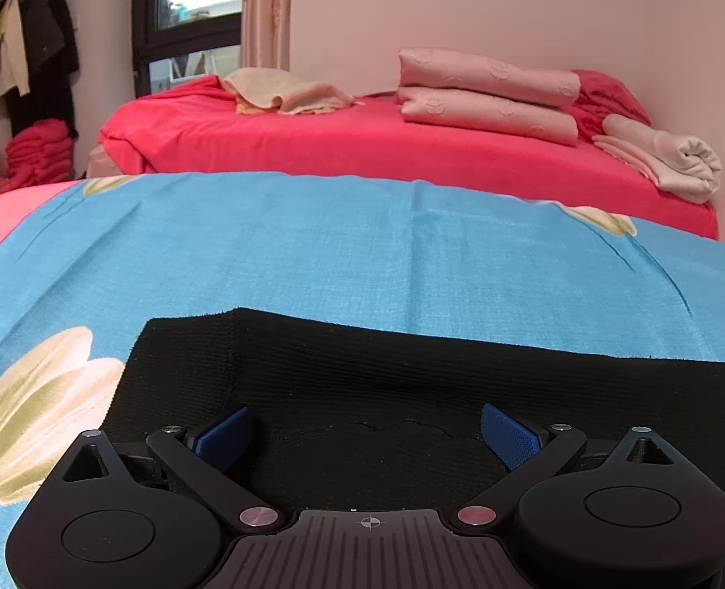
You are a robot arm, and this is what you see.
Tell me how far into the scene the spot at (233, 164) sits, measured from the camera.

0.778 m

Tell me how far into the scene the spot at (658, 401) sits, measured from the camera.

0.129 m

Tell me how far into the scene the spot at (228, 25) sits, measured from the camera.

1.285 m

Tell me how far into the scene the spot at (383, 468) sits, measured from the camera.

0.123 m

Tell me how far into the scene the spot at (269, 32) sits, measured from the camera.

1.172 m

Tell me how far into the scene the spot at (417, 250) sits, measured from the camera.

0.267 m

